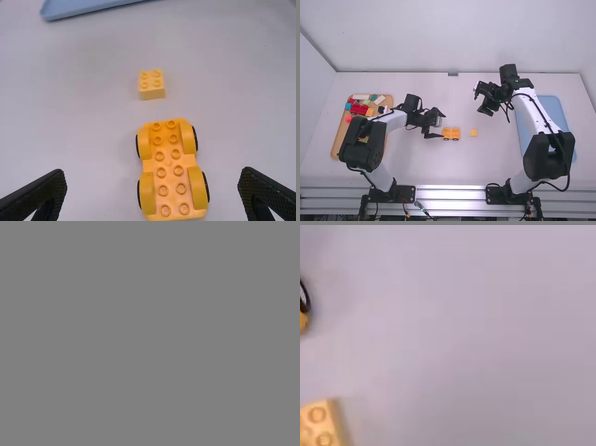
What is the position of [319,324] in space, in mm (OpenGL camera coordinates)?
(-85, 7, -279)

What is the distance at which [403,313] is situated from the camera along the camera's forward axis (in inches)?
11.05

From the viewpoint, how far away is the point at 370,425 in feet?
0.892

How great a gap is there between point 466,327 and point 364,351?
70 millimetres

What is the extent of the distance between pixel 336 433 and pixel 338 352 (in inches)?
2.15

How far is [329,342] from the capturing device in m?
0.277

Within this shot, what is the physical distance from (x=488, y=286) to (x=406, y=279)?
57 mm

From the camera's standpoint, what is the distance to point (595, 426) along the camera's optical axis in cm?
27.5

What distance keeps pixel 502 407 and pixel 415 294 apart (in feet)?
0.320

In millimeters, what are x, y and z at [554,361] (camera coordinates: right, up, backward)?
(74, -18, -280)

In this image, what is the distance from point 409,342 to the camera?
0.279m

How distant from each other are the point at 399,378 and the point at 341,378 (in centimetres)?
3.7

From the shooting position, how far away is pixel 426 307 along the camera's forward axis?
0.282m

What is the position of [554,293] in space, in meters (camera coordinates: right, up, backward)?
(0.076, 0.030, -0.285)

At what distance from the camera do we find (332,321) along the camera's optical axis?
27.9 centimetres

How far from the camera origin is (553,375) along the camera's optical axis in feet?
0.913

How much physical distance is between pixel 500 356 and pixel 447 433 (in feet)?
0.206

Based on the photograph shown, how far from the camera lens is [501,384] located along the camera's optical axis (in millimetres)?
277
